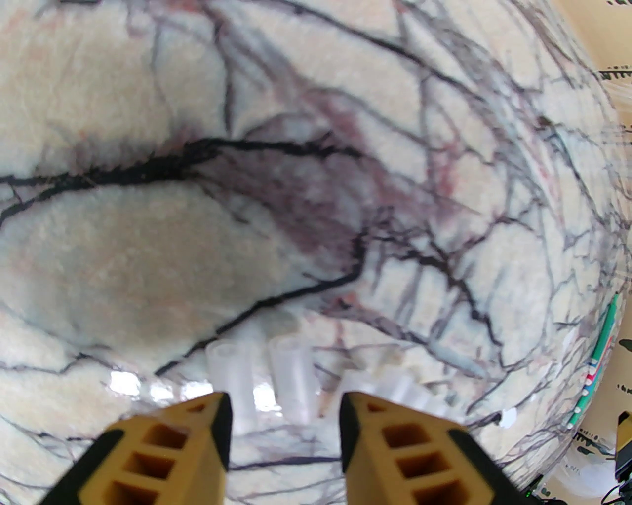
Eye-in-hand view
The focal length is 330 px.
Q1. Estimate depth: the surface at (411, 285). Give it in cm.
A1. Maybe 13.7 cm.

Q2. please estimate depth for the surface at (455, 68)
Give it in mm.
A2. Roughly 132 mm from the viewpoint.

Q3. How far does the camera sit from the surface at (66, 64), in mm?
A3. It's roughly 82 mm from the lens.

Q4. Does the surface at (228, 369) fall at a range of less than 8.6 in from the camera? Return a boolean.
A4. True

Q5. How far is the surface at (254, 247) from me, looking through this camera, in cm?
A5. I'd say 11.3 cm.

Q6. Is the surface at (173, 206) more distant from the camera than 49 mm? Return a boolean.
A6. True

